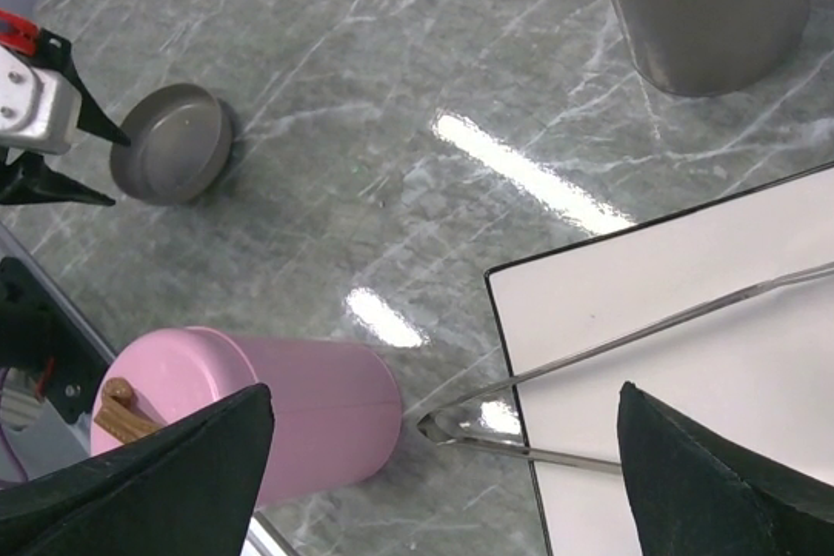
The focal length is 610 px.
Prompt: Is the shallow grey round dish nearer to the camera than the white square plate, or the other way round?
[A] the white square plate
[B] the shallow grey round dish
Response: A

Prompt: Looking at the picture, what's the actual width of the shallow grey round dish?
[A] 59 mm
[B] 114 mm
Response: B

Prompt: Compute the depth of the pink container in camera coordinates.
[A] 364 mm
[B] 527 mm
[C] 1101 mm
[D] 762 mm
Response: A

